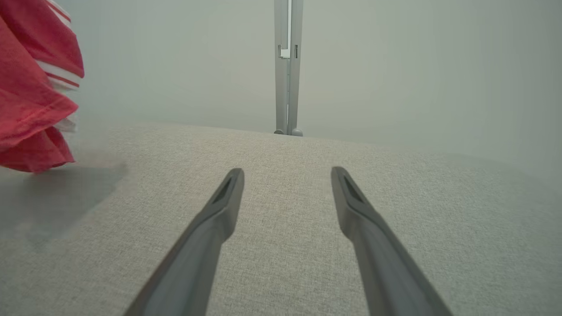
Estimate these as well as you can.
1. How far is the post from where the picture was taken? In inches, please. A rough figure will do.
26
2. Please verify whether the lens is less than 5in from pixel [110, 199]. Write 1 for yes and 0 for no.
0
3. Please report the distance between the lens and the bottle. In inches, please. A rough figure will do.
Can't see any bottle
